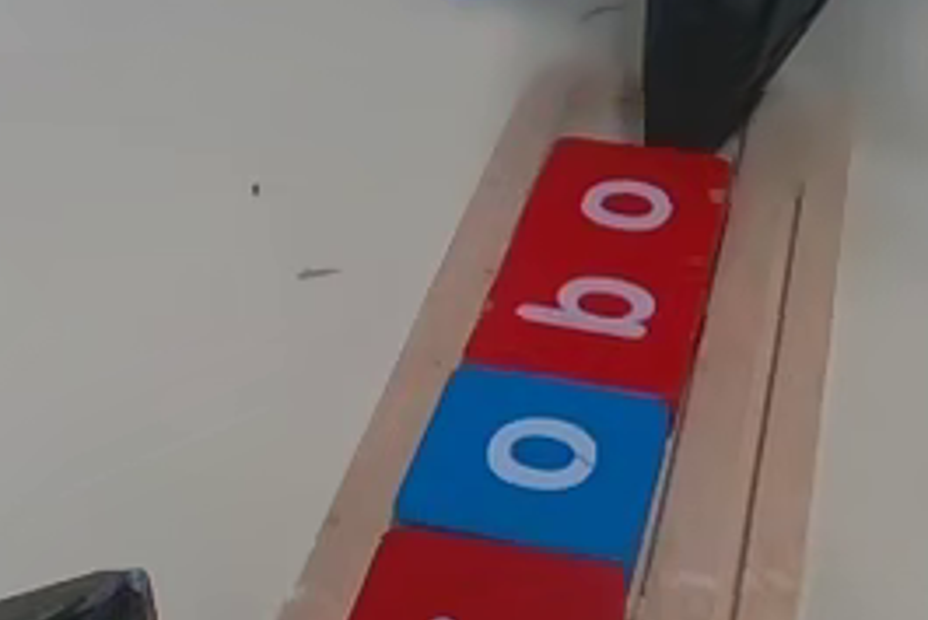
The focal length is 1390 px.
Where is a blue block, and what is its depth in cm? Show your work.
Location: (537, 464)
Edges: (427, 436), (651, 490)
Size in the image = sqrt((651 - 427)^2 + (490 - 436)^2) = 230 px
Real size: about 3.0 cm
Depth = focal length * real size / size in the image = 1390 * 3.0 / 230 = 18.1 cm
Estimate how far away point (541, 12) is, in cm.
29.4
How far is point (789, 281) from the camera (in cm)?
22.3
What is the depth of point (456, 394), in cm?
19.0
